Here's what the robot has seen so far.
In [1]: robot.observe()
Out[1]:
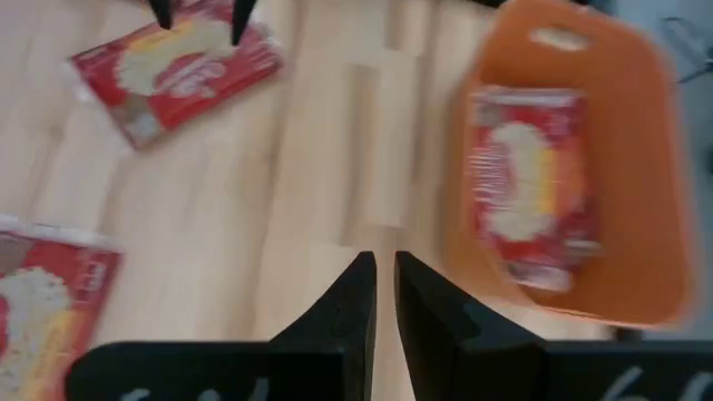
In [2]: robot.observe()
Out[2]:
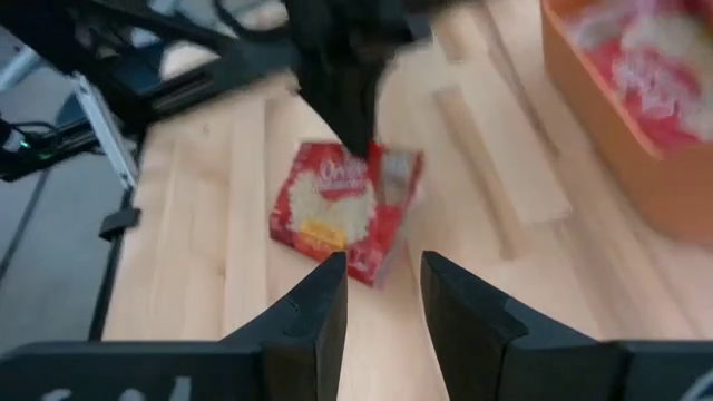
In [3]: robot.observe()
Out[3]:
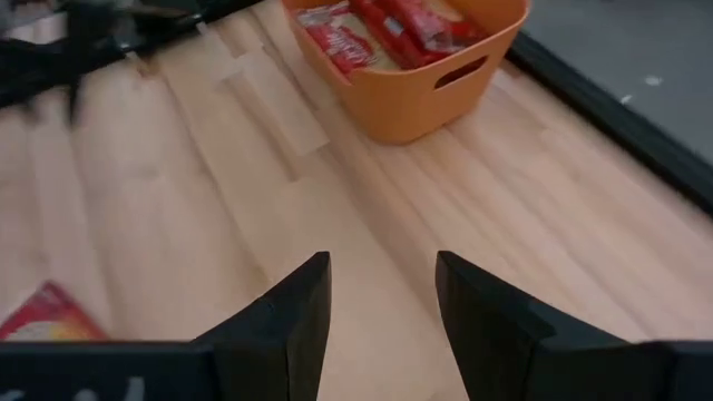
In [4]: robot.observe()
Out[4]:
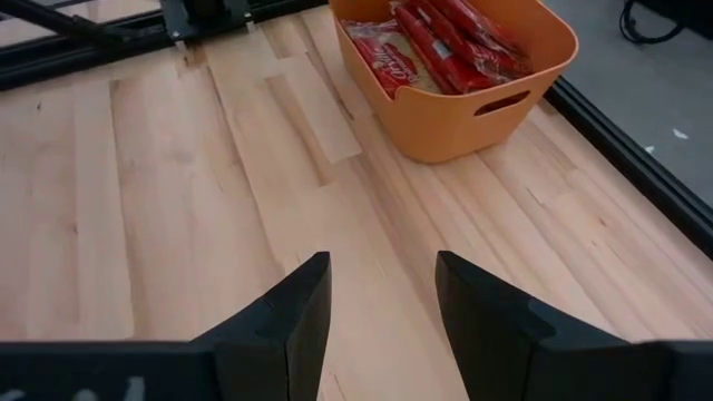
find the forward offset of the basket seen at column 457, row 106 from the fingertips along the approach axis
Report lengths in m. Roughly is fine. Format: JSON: {"answer_m": 0.23}
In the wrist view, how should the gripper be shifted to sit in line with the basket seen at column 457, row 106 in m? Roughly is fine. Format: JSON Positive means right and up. {"right_m": 0.08, "up_m": 0.02}
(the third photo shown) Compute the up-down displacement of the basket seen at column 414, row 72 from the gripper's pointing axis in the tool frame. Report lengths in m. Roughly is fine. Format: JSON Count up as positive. {"up_m": 0.05}
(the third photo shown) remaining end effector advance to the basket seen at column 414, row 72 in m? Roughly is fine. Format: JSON {"answer_m": 0.22}
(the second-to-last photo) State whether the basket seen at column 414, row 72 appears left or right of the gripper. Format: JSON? {"answer": "right"}
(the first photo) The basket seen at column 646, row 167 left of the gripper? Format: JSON {"answer": false}
